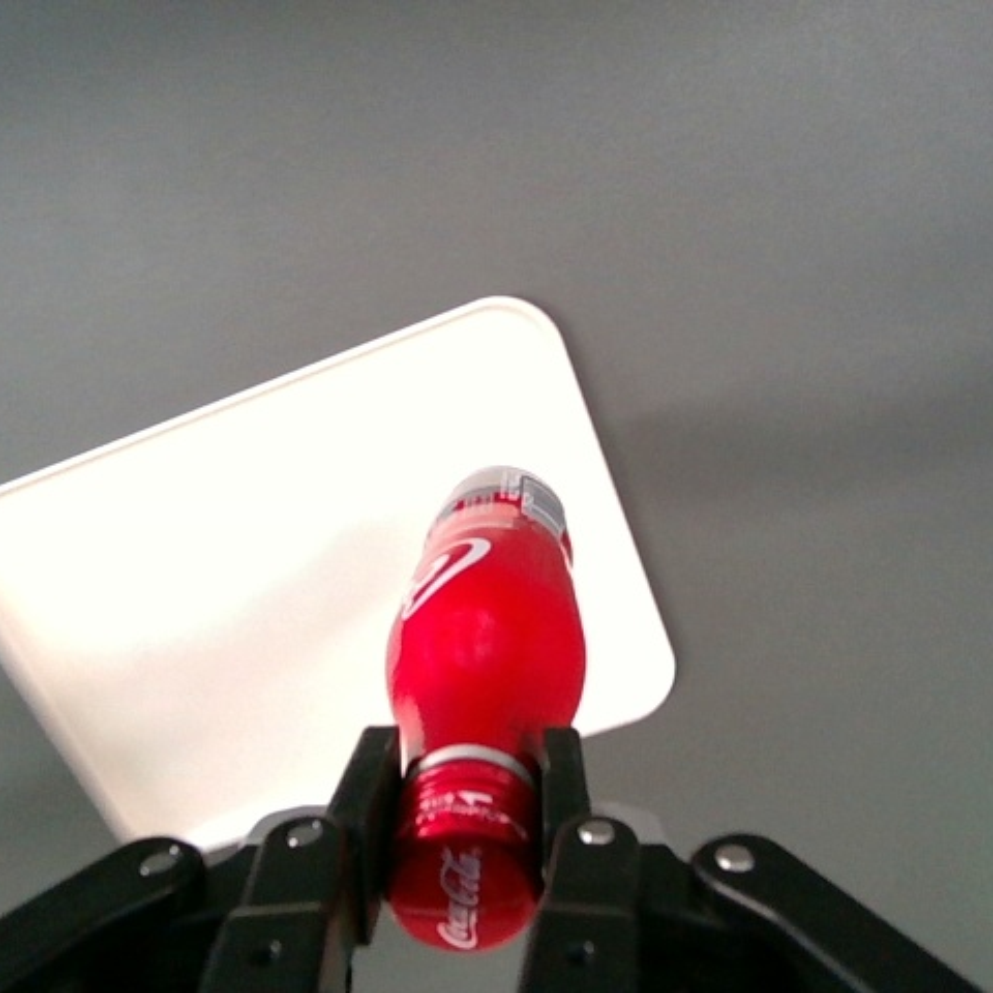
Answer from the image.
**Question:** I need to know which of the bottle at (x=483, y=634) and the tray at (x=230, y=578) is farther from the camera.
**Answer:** tray

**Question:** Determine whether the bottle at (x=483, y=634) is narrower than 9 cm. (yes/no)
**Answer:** yes

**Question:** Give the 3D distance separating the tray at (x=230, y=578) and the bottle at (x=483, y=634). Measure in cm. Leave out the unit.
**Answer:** 32.5

